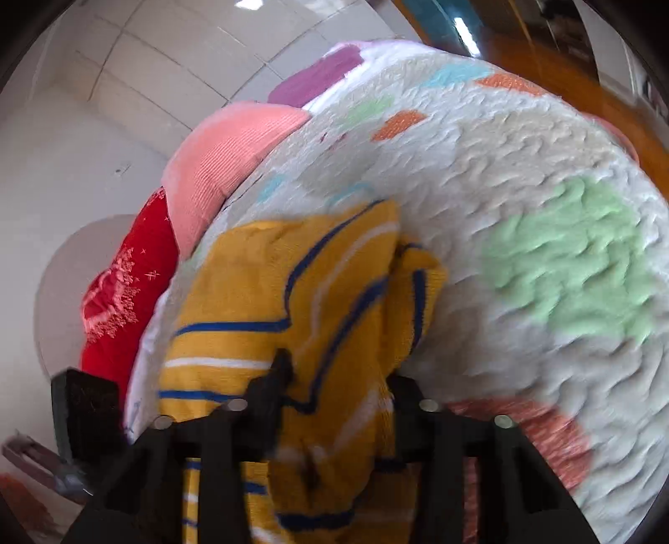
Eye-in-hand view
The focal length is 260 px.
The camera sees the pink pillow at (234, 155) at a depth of 451 mm.
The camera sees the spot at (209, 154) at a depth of 446 mm.
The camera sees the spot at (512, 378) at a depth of 82 mm.
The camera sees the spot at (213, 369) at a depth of 122 mm.
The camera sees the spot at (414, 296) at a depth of 102 mm.
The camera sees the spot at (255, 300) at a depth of 135 mm.
